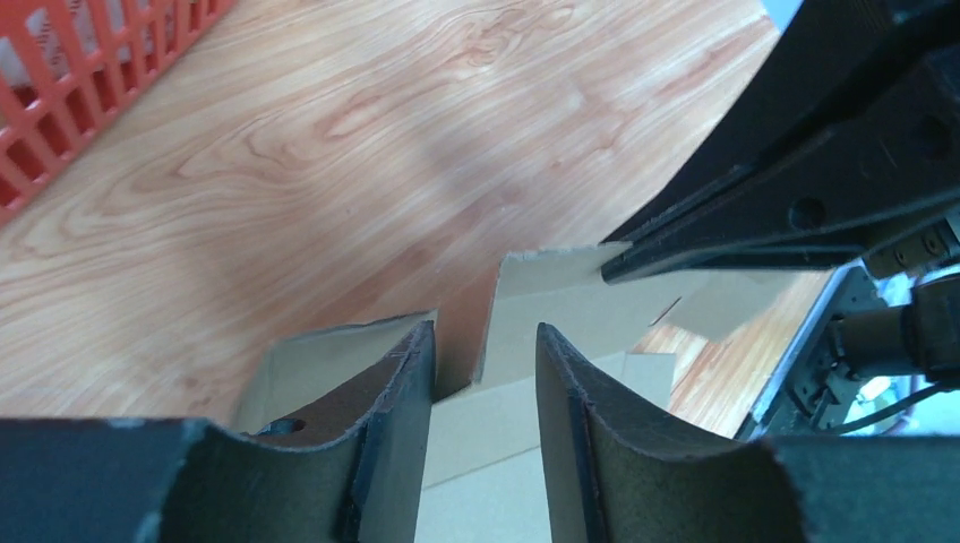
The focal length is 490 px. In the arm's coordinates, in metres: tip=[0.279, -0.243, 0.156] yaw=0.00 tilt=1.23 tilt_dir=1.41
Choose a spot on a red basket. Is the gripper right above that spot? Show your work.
Red basket: at (88, 50)
Spot straight below the gripper: (484, 333)
Gap right in the picture ≈ -0.138 m
Gap up in the picture ≈ 0.110 m
Picture right, in the arm's axes = (cos(yaw), sin(yaw)) = (cos(0.00), sin(0.00)) = (1.000, 0.000)
Picture up, in the arm's axes = (-sin(yaw), cos(yaw)) = (0.000, 1.000)
Move = gap right · picture right + gap up · picture up = -0.138 · (1.000, 0.000) + 0.110 · (0.000, 1.000) = (-0.138, 0.110) m
Goal = tip + move = (0.279, -0.243) + (-0.138, 0.110) = (0.141, -0.133) m
Length of the move = √((-0.138)² + 0.110²) = 0.176 m
Lined up (within 0.02 m)? 0.176 ≥ 0.02, so no
